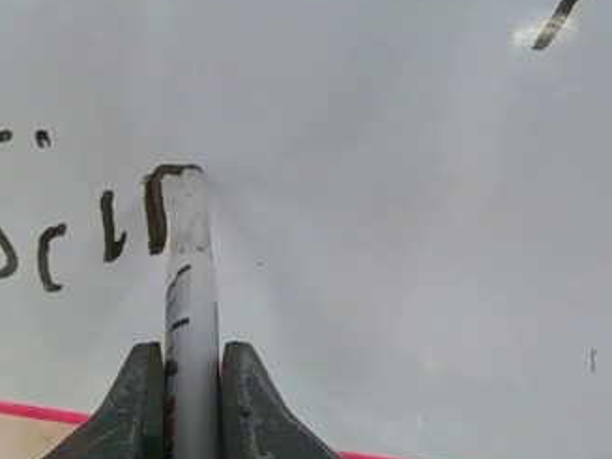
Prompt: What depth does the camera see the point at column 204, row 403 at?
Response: I'd estimate 10.5 cm.

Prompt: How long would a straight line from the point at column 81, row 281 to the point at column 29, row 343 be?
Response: About 3.1 cm.

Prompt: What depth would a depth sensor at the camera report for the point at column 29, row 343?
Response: Somewhere near 22.0 cm.

